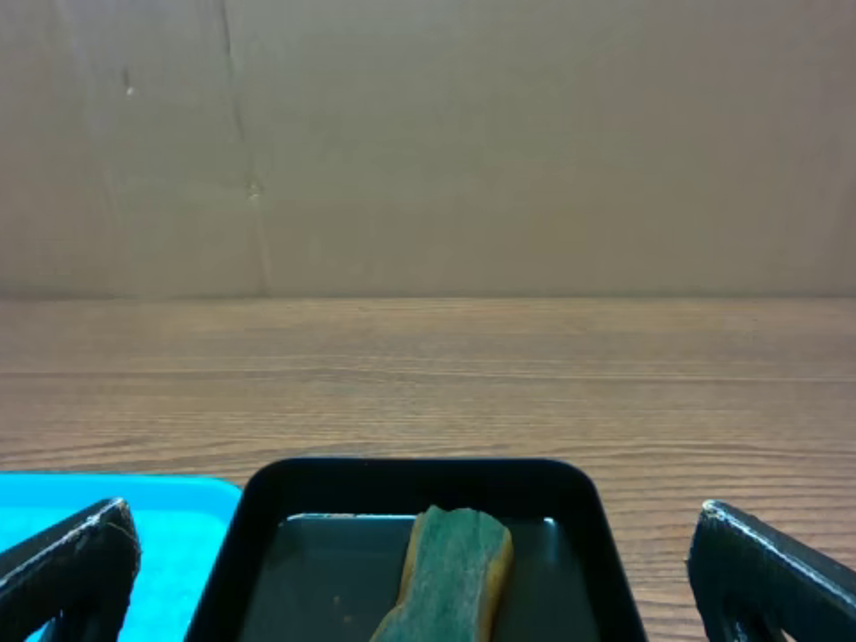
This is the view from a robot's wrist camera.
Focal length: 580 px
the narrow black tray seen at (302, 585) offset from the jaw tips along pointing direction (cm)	14.1
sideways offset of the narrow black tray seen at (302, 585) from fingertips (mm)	57 to the left
